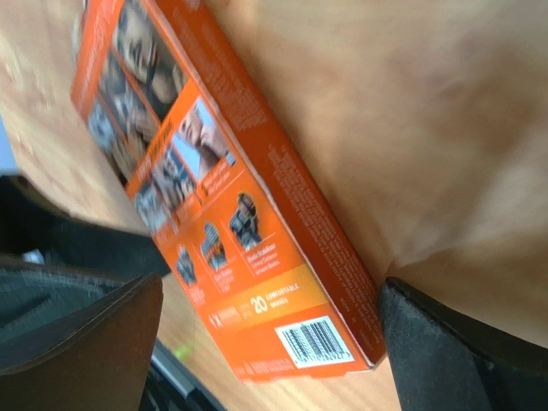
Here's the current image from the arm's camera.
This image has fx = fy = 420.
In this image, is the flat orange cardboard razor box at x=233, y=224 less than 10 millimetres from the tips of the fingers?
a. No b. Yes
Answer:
a
